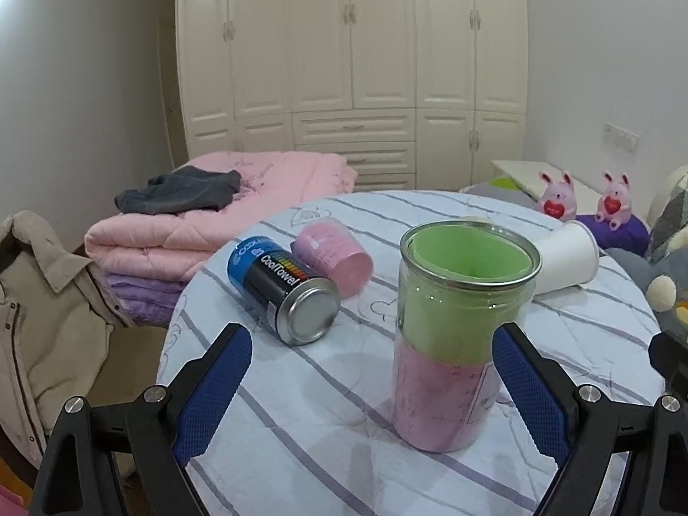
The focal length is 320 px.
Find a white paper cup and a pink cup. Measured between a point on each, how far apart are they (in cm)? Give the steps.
White paper cup: at (568, 261), depth: about 28.1 cm
Pink cup: at (332, 253), depth: about 30.7 cm
Difference in the image plane: about 23.5 cm
Depth difference = 30.7 - 28.1 = 2.6 cm
Total distance = sqrt(difference in the image plane^2 + depth difference^2) = sqrt(23.5^2 + 2.6^2) = 23.6 cm
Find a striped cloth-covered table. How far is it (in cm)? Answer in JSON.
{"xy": [324, 469], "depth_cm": 15.9}
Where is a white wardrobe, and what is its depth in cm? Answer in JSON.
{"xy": [351, 22], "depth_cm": 167.6}
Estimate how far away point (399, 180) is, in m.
2.138
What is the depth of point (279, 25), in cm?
166.3
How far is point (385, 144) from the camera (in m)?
2.032
